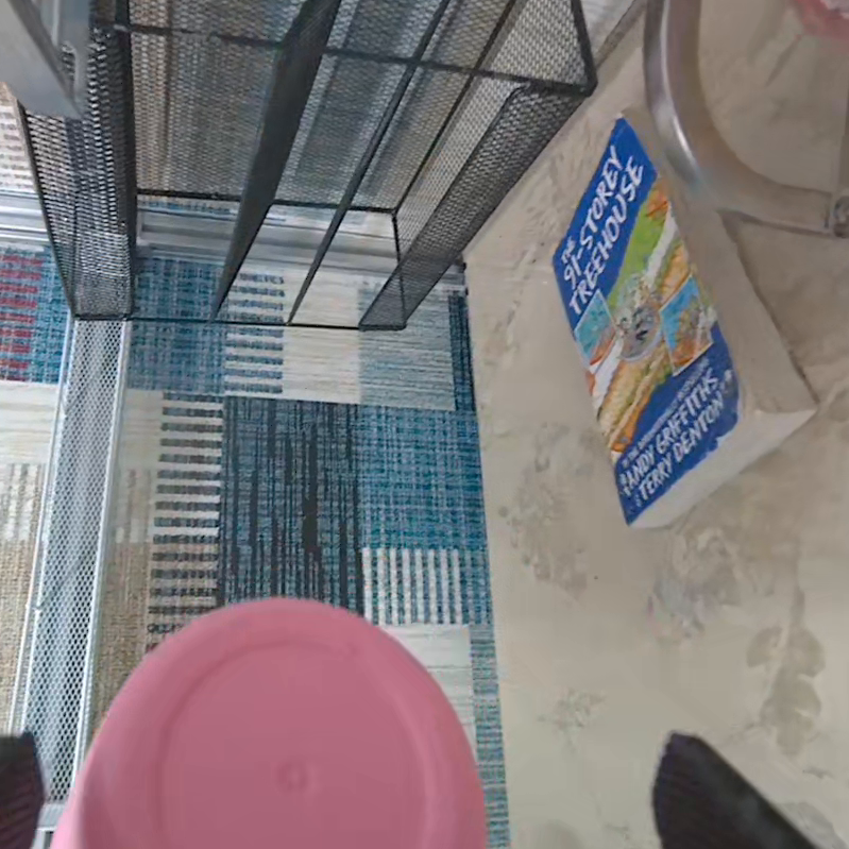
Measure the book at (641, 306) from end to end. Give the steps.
True size ≈ 19.8 cm
Edge pixels: (584, 193), (729, 478)
Size in the image = √((729 - 584)² + (478 - 193)²) = 320 px
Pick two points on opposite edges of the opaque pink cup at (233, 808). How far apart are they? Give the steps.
True size ≈ 5.9 cm
Edge pixels: (68, 808), (482, 808)
Size in the image = 482 - 68 = 414 px
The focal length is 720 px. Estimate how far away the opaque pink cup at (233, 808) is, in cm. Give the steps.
Distance = focal length · true size / size in the image = 720 · 5.9 / 414 = 10.3 cm
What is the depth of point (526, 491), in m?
0.599
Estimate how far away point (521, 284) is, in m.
0.632
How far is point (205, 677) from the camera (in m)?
0.110
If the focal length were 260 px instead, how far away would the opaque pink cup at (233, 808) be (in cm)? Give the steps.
Distance = focal length · true size / size in the image = 260 · 5.9 / 414 = 3.7 cm
